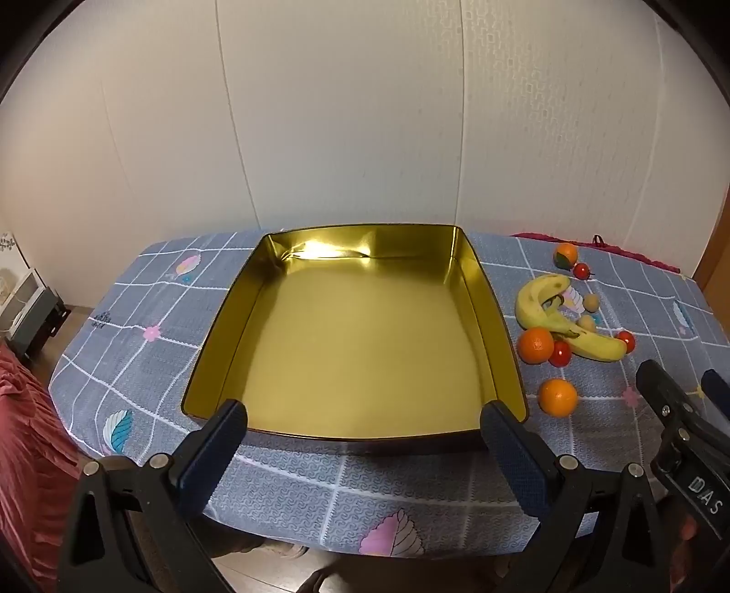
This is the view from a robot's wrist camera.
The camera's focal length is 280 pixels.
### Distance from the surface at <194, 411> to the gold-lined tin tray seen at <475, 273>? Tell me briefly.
Looks like 33 cm.

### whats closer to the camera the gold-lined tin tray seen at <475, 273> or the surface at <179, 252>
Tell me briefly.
Should be the gold-lined tin tray seen at <475, 273>.

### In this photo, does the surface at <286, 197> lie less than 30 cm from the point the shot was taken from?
No.

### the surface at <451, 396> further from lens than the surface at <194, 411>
Yes.

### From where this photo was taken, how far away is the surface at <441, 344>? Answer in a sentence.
The surface at <441, 344> sits about 29 cm away.

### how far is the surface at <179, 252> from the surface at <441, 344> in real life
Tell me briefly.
Around 53 cm, point to point.

